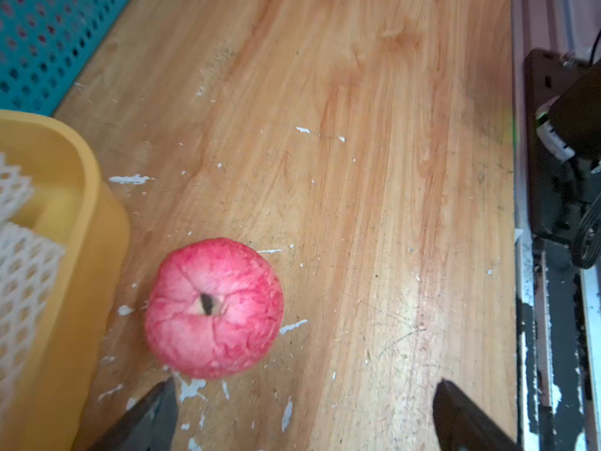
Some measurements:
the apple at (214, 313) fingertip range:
2.2 in
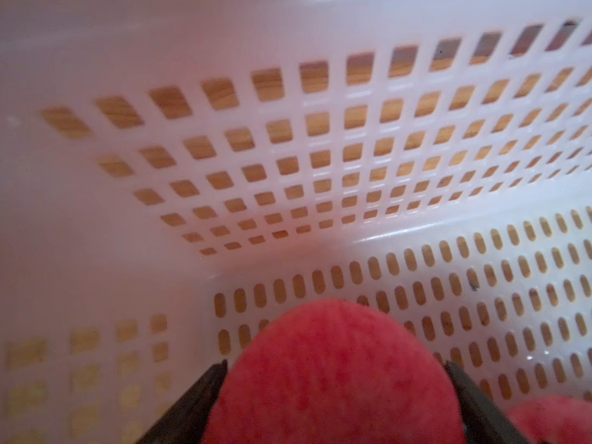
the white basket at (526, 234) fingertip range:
4.8 in
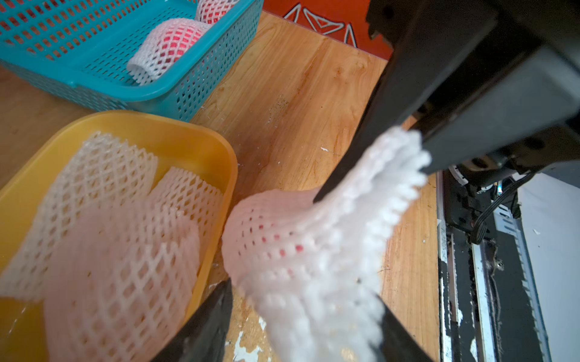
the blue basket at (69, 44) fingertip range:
17.3 in
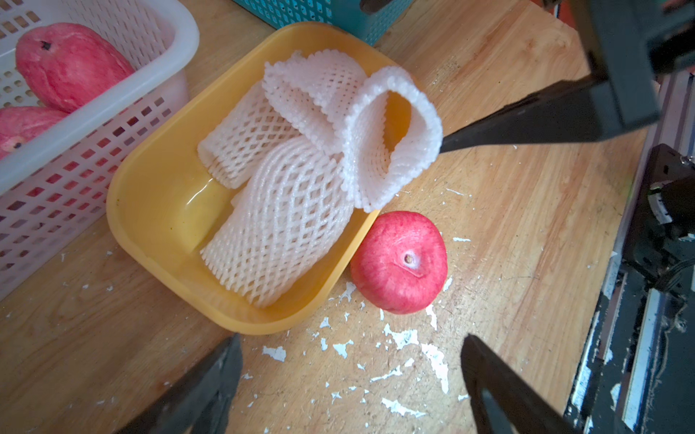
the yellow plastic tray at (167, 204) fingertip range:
7.8 in
